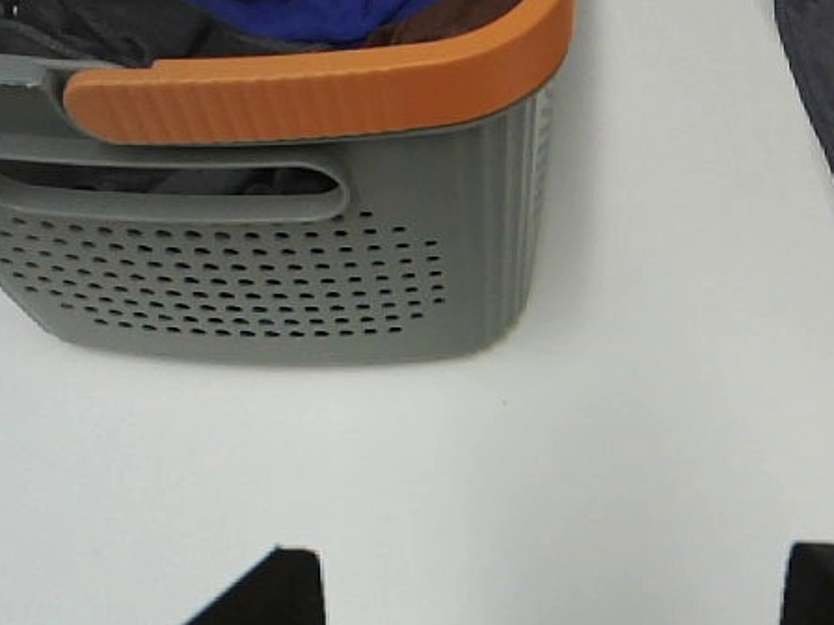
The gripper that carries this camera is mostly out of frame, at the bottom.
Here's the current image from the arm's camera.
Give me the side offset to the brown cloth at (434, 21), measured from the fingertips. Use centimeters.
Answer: 5.1cm to the left
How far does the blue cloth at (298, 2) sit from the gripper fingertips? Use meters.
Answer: 0.436m
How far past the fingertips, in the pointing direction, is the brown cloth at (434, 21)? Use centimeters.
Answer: 38.3cm
